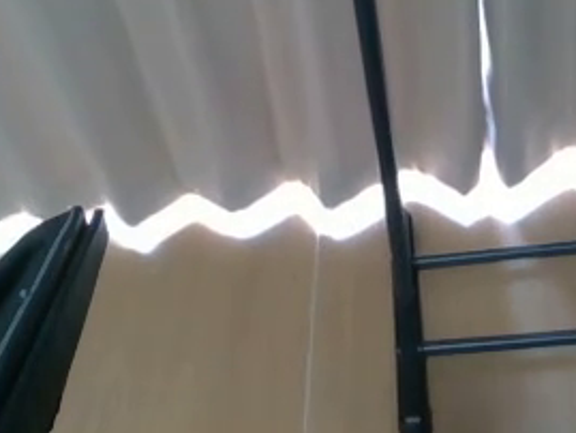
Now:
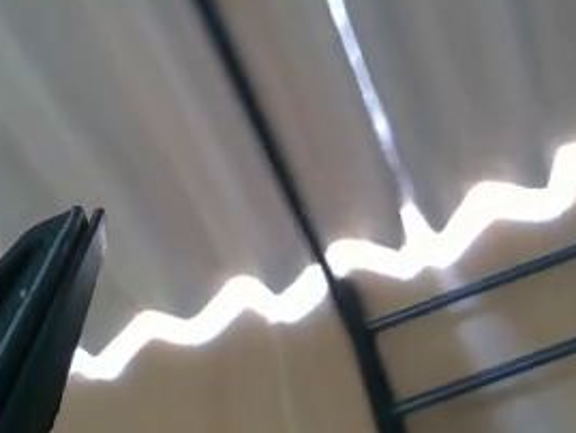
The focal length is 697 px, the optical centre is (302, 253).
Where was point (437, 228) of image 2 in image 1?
[511, 182]
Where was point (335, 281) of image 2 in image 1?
[397, 208]
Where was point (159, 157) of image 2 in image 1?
[248, 33]
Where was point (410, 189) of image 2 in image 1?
[492, 137]
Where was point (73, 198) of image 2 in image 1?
[151, 55]
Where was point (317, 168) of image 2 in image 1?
[406, 87]
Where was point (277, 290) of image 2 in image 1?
[329, 205]
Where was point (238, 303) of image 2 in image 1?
[288, 208]
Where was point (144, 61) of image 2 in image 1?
out of view
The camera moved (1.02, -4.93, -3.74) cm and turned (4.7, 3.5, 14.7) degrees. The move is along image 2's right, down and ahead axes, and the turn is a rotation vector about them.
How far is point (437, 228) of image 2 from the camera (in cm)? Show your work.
Same point in image 1: (511, 182)
Lens distortion: small
Corrected for the turn = (511, 182) rotated by (-4.7, -3.5, -14.7) degrees = (447, 195)
Shift in y = 195 - 228 = -33 px
Pixels from centre = 195 - 253 = -58 px
Depth = (focal length * move down - pixels from centre * move ahead) / shift = (697 * (-4.93) - (-58) * (-3.74)) / (-33) = (-3436.21 - 216.92) / (-33) = -3653.13 / (-33) = 110.7 cm
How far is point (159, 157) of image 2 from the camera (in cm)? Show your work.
Same point in image 1: (248, 33)
Lens distortion: small
Corrected for the turn = (248, 33) rotated by (-4.7, -3.5, -14.7) degrees = (161, 118)
Shift in y = 118 - 157 = -39 px
Pixels from centre = 118 - 253 = -135 px
Depth = (focal length * move down - pixels from centre * move ahead) / shift = (697 * (-4.93) - (-135) * (-3.74)) / (-39) = (-3436.21 - 504.9) / (-39) = -3941.11 / (-39) = 101.1 cm
